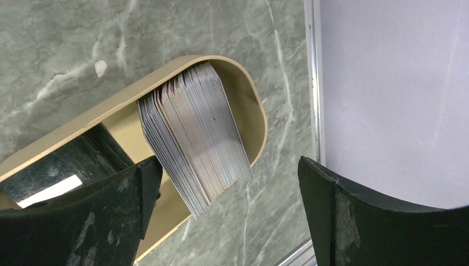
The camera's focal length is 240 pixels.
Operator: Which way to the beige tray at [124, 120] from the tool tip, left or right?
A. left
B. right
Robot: A. left
